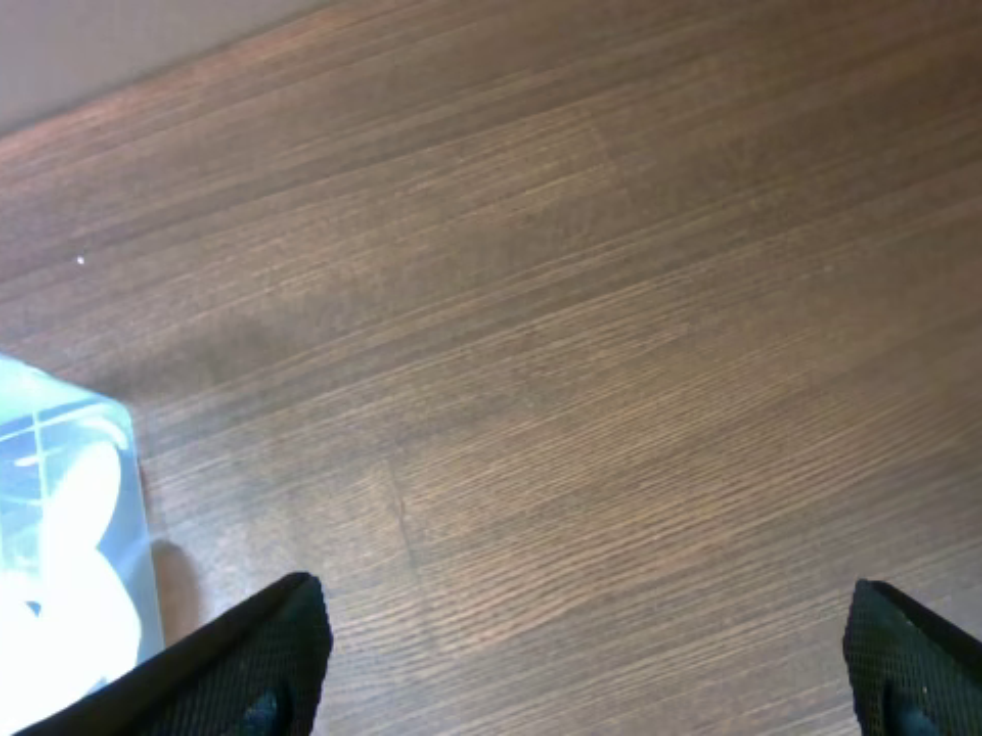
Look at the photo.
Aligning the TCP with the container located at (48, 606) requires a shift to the left.
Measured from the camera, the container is twelve inches away.
